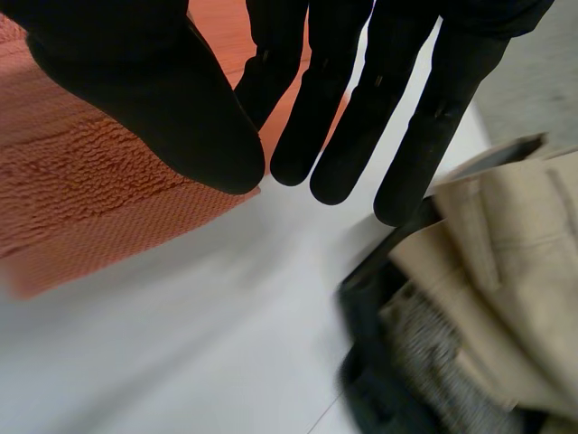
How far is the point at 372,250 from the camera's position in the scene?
30.2cm

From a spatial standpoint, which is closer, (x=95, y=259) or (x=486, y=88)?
(x=95, y=259)

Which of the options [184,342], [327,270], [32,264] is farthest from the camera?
[327,270]

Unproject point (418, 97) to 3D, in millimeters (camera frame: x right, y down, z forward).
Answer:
(166, -146, 442)

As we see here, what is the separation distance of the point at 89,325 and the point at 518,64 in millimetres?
641

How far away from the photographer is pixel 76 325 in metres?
0.15

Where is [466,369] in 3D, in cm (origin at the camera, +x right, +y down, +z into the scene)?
(9.8, 8.4, 19.1)

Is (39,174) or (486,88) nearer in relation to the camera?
(39,174)

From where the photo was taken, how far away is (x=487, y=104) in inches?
22.78

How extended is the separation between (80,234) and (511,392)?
0.739ft

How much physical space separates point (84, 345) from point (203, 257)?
7.0 centimetres

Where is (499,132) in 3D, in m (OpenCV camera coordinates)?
(0.351, -0.134, 0.580)

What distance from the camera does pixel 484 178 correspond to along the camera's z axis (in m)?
0.18

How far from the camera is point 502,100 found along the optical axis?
56.3 centimetres

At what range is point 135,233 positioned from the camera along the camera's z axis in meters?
0.18

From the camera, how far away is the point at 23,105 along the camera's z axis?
6.16 inches

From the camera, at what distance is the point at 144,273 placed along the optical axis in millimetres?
175

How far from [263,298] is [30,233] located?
125 millimetres

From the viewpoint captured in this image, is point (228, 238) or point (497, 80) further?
point (497, 80)

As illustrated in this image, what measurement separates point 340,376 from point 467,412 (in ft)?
0.27

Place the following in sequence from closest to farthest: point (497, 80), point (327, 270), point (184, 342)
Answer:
point (184, 342), point (327, 270), point (497, 80)

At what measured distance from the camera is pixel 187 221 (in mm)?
195

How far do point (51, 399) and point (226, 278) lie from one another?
9.5 cm
